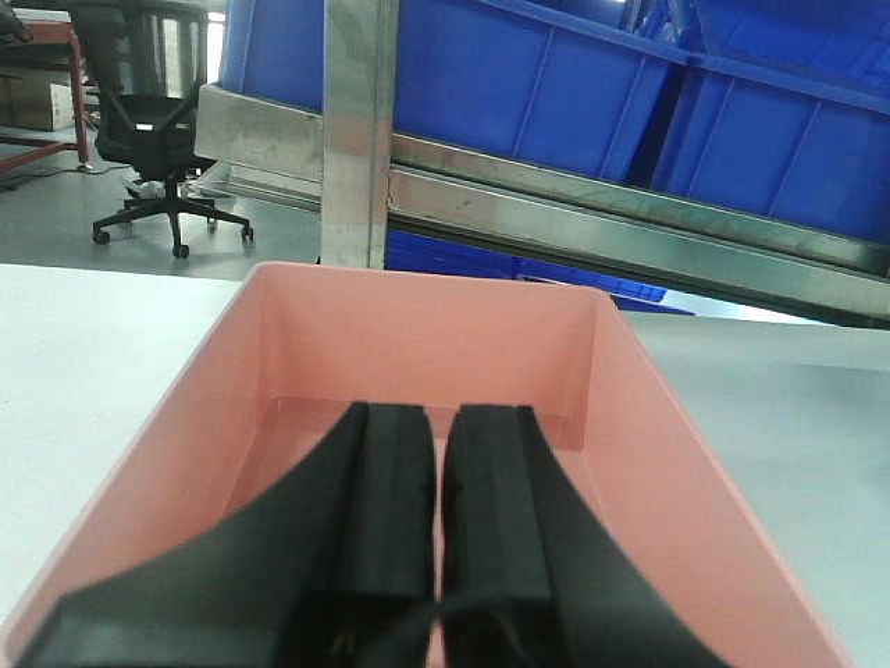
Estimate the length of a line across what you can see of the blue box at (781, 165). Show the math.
Real size ≈ 14.3 cm
Opposite edges: (769, 215), (803, 77)
Size in the image = √((803 − 769)² + (215 − 77)²) = 142 px
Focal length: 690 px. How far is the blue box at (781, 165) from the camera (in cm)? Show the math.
Depth = focal length × real size ÷ size in the image = 690 × 14.3 ÷ 142 = 69.5 cm
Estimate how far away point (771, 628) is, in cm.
25.6
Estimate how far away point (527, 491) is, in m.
0.086
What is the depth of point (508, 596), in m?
0.069
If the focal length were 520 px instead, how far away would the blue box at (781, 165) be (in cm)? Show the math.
Depth = focal length × real size ÷ size in the image = 520 × 14.3 ÷ 142 = 52.4 cm
